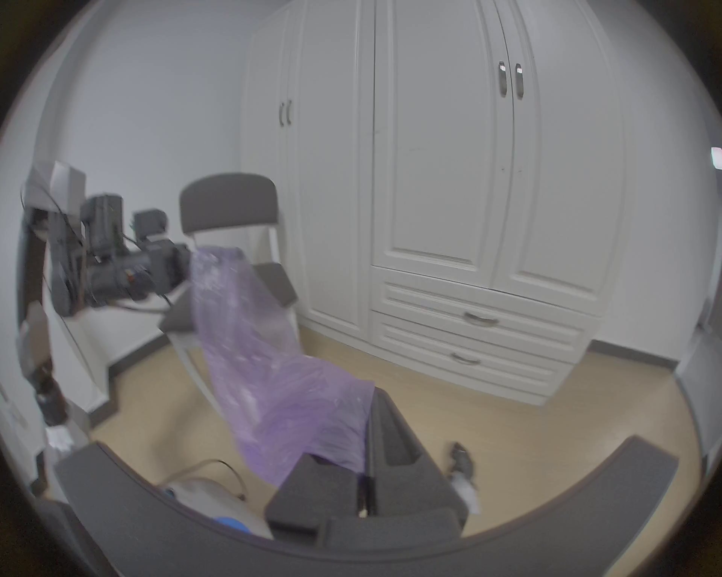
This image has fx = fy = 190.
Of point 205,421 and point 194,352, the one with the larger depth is point 194,352.
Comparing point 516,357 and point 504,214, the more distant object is point 516,357.
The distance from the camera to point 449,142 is 17 inches.
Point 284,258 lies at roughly 37 inches from the camera.
